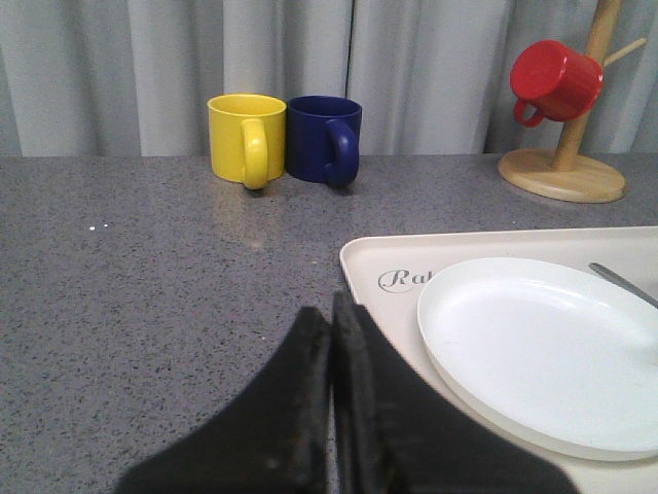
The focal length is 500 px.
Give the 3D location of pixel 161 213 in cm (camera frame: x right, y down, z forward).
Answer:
(-16.8, -1.1, 50.5)

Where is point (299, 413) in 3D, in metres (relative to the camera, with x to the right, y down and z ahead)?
(-0.004, 0.027, 0.073)

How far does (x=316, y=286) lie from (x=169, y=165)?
0.30 metres

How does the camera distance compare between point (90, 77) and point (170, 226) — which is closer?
point (170, 226)

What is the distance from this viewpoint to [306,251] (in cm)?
45.6

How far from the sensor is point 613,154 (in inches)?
28.80

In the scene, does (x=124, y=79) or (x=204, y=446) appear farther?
(x=124, y=79)

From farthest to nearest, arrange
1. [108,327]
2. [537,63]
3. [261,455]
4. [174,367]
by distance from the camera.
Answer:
[537,63] → [108,327] → [174,367] → [261,455]

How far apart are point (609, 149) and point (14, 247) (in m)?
0.76

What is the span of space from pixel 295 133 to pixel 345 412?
19.74 inches

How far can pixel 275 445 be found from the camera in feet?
0.21

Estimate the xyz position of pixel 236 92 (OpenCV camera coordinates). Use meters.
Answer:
(-0.114, -0.161, 0.618)

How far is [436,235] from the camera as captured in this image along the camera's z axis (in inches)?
18.61

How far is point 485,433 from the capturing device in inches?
2.66

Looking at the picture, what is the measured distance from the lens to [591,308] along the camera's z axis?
1.284 feet

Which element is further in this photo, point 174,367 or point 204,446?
point 174,367

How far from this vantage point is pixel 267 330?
1.175ft

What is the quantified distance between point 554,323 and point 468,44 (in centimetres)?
38.9

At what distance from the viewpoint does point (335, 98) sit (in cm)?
62.3

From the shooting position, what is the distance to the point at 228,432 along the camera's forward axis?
6.7 centimetres

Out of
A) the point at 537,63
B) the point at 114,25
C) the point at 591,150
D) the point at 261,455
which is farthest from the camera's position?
the point at 591,150

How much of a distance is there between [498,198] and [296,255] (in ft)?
0.87

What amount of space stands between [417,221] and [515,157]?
0.759 ft
